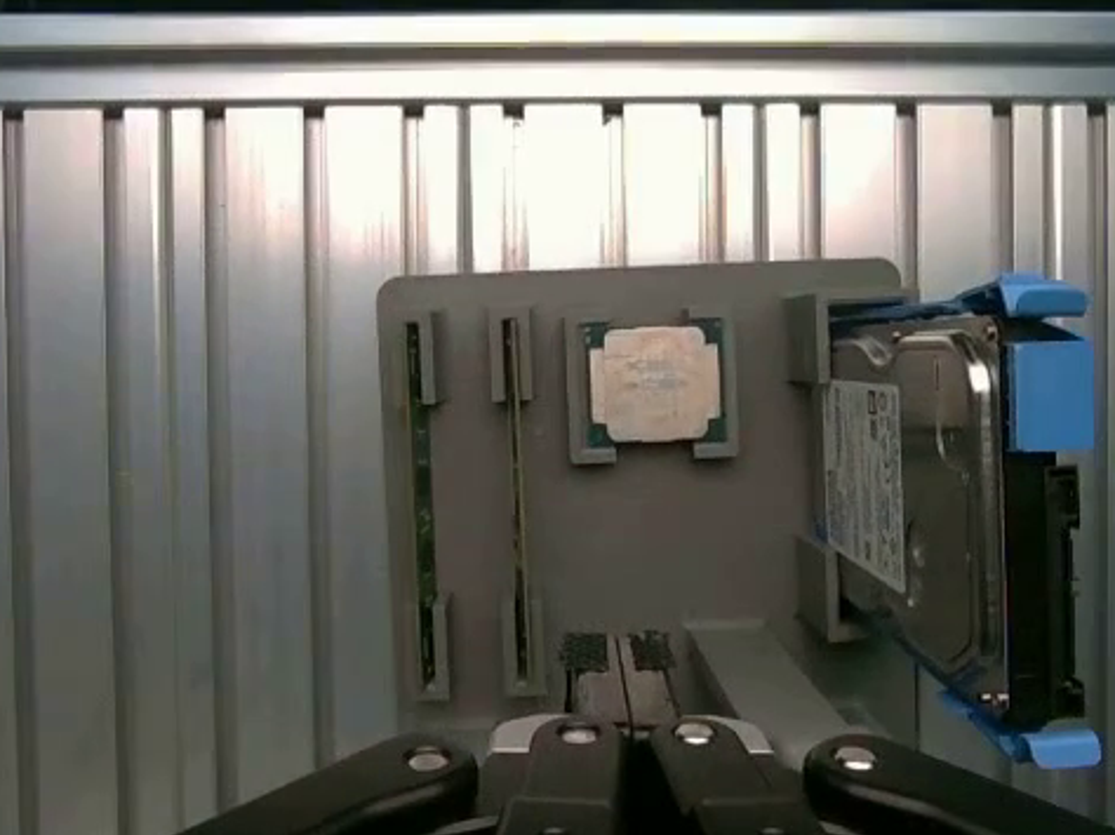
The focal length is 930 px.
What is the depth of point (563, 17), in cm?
36.9
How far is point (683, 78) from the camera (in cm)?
37.1
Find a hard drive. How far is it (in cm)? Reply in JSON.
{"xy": [946, 525], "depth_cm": 24.3}
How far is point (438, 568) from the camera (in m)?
0.363
